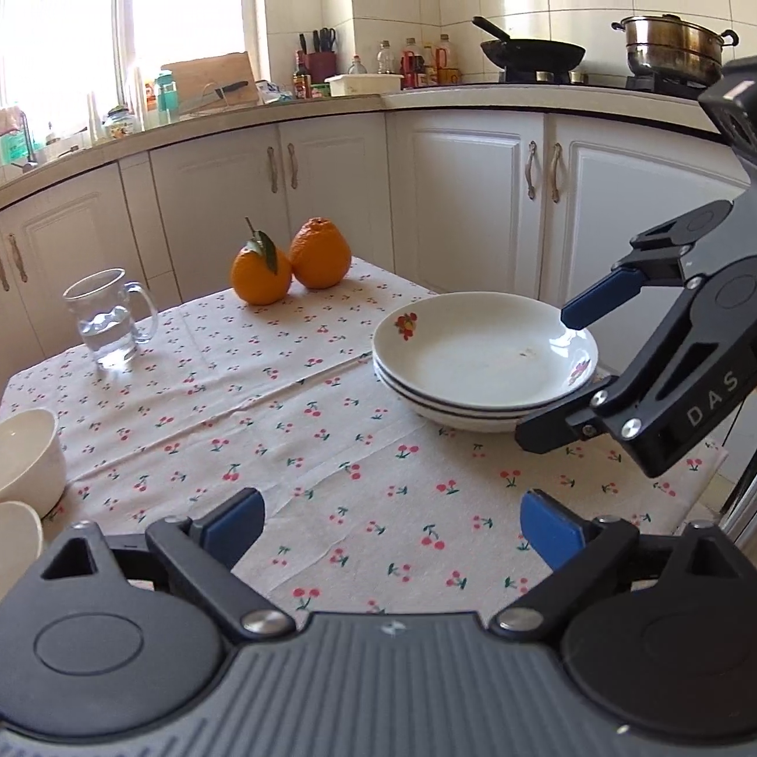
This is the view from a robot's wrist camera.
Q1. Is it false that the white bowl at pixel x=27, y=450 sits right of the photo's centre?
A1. Yes

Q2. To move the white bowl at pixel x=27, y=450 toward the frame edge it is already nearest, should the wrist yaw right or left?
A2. Right

